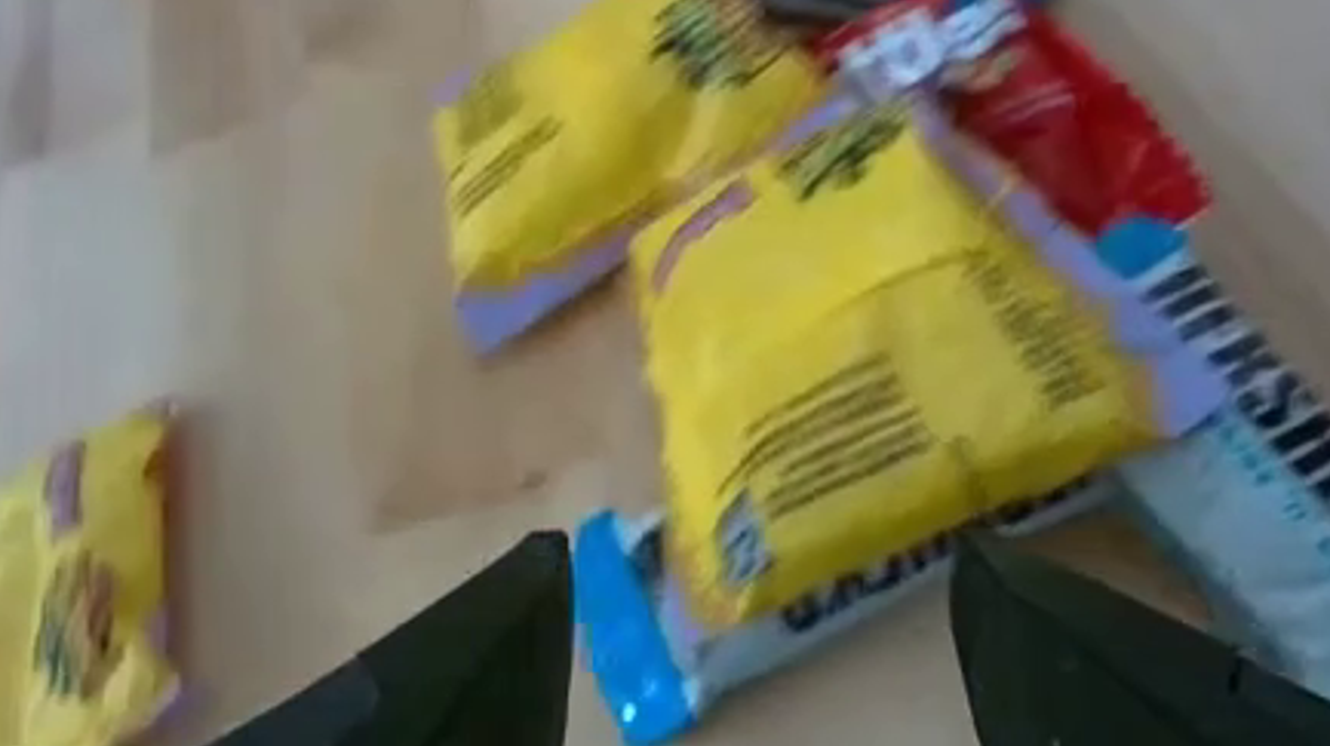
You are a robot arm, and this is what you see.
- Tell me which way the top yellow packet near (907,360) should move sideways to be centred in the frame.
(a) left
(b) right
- (a)
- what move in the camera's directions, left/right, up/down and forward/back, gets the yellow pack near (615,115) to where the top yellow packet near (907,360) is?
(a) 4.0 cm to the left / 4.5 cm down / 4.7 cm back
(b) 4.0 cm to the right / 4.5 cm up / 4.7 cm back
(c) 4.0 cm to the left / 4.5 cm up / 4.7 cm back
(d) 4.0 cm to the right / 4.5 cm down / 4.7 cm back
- (d)
